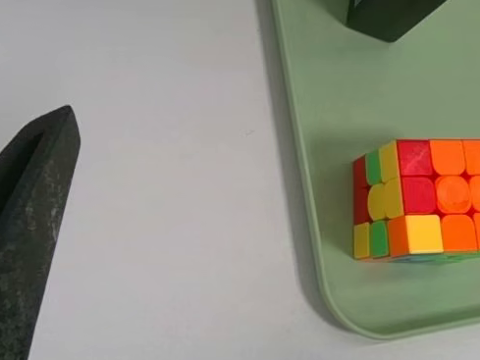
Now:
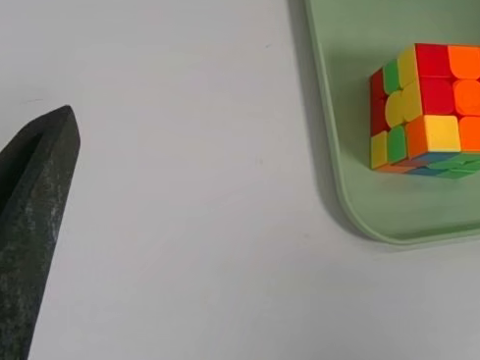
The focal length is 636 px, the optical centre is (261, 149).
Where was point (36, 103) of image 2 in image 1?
hidden
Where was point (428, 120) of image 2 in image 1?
[409, 220]
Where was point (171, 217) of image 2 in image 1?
[148, 316]
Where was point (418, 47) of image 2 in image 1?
[399, 143]
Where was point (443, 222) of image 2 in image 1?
[427, 311]
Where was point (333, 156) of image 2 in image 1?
[313, 242]
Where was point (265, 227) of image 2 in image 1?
[244, 323]
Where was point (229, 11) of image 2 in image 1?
[208, 97]
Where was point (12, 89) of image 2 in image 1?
out of view
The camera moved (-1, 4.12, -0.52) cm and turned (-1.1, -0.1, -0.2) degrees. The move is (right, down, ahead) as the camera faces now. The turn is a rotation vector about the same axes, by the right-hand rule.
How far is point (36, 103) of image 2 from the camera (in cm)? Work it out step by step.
Same point in image 1: hidden, so can't triangulate
Depth ≈ 30.9 cm
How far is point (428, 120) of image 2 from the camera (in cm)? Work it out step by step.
Same point in image 1: (409, 220)
Lens distortion: small
Without the rotation = (409, 220) rotated by (1.1, 0.1, 0.2) degrees = (410, 208)
Shift in y = 208 - 120 = 88 px
Pixels from centre = 208 - 149 = 59 px
Depth = (focal length * move down - pixels from centre * move ahead) / shift = (636 * 4.12 - 59 * (-0.52)) / 88 = (2620.32 - (-30.68)) / 88 = 2651 / 88 = 30.1 cm
